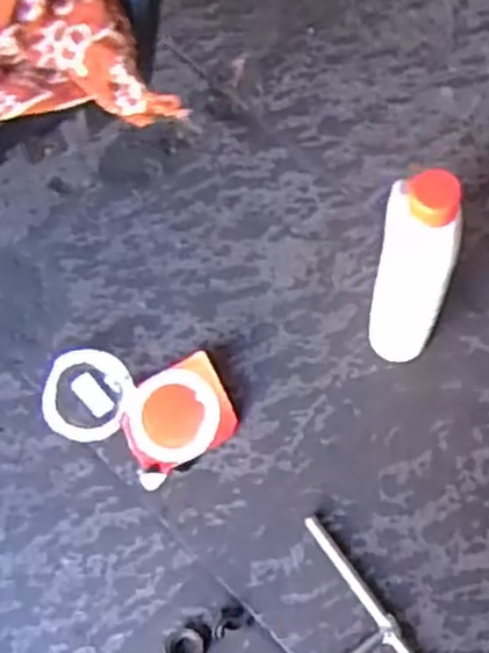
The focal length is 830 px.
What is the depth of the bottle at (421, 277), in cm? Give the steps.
Endpoints: (432, 168), (400, 363)
True size ~ 13.6 cm
Apparent size = sqrt((432 - 400)**2 + (363 - 168)**2) = 198 px
Distance = focal length * true size / apparent size = 830 * 13.6 / 198 = 57.0 cm
